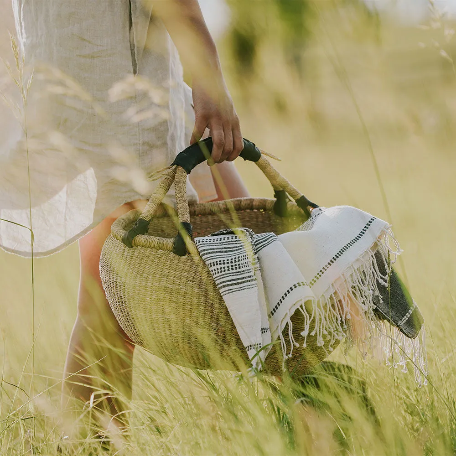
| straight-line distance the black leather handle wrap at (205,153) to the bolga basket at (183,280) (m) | 0.21 |
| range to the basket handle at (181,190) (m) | 1.25 |
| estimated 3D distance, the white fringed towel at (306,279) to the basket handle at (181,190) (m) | 0.25 |
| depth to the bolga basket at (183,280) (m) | 1.14 |
